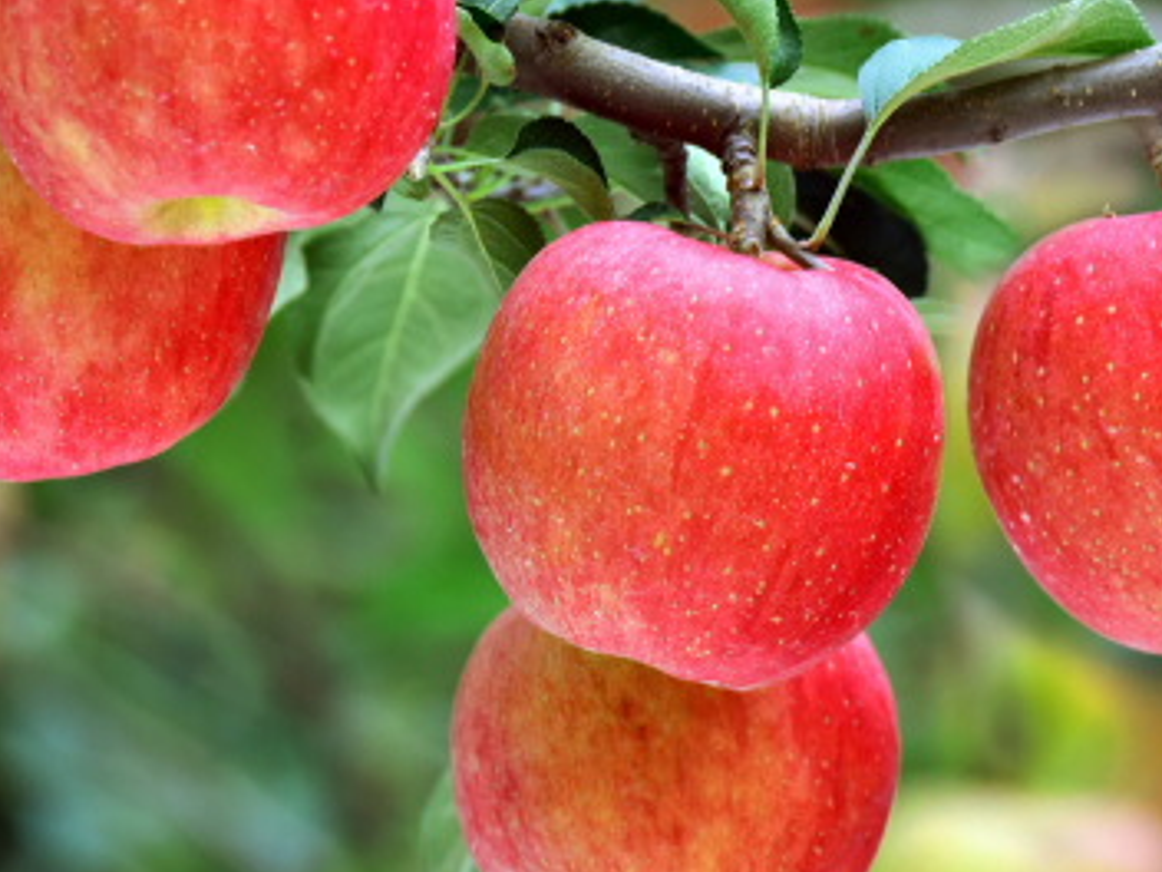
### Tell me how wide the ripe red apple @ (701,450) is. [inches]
3.3 inches

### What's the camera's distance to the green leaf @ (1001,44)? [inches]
21.4 inches

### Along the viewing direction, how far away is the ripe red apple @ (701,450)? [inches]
21.1 inches

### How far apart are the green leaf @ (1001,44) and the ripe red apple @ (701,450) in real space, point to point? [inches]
3.5 inches

